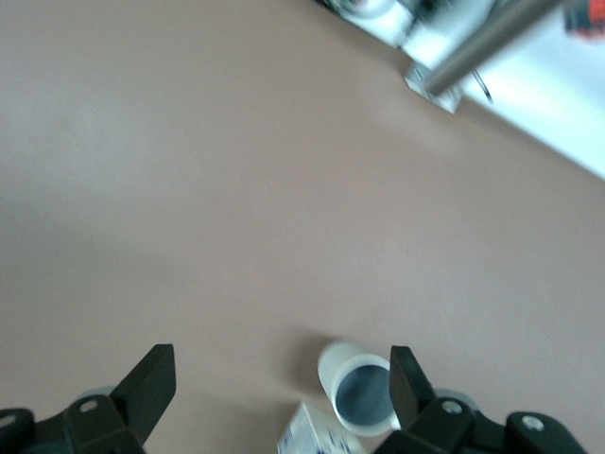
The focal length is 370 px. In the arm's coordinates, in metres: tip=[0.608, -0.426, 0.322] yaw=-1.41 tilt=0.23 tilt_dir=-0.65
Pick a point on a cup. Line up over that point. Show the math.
Cup: pixel (355, 410)
Going straight down, the gripper lands at: (257, 296)
Error right in the picture ≈ 0.116 m
Error up in the picture ≈ -0.135 m
Picture right, in the arm's axes = (cos(yaw), sin(yaw)) = (cos(-1.41), sin(-1.41)) = (0.160, -0.987)
Picture up, in the arm's axes = (-sin(yaw), cos(yaw)) = (0.987, 0.160)
Move = error right * picture right + error up * picture up = 0.116 * (0.160, -0.987) + (-0.135) * (0.987, 0.160) = (-0.115, -0.136) m
Goal = tip + move = (0.608, -0.426) + (-0.115, -0.136) = (0.493, -0.562) m
Distance to move = sqrt((-0.115)^2 + (-0.136)^2) = 0.178 m
Lined up before moving (within 0.02 m)? 0.178 >= 0.02, so no
